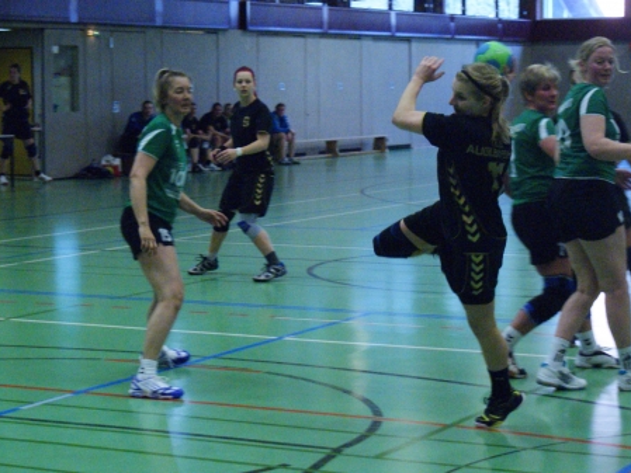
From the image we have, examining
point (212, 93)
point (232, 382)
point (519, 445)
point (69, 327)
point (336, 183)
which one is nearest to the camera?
point (519, 445)

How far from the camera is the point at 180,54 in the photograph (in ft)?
87.4

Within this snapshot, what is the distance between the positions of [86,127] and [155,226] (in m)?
18.7

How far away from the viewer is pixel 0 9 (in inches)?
861

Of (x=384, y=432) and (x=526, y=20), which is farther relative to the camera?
(x=526, y=20)

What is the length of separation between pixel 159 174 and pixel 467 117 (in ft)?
6.61

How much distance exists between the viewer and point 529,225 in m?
6.78

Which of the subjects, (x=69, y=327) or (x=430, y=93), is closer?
(x=69, y=327)

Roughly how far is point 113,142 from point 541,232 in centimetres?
1969

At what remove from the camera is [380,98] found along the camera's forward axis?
3433 centimetres

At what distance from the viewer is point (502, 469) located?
4971mm

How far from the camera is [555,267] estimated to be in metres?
6.80

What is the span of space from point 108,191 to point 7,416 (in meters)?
15.3

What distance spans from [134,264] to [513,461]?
7.28 m

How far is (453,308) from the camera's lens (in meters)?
9.19

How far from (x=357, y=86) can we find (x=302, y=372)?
2694cm

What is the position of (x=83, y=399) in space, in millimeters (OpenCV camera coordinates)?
(-1286, 905, 6274)

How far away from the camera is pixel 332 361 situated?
7.18 m

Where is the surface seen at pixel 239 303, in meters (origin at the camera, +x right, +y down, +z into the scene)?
(-0.63, 0.56, 9.45)

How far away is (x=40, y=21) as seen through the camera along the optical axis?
2283 centimetres

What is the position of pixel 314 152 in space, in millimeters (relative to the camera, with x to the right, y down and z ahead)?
(-40, -2343, 31625)

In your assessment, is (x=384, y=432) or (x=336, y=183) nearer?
(x=384, y=432)

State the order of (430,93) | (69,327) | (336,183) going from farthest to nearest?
(430,93), (336,183), (69,327)
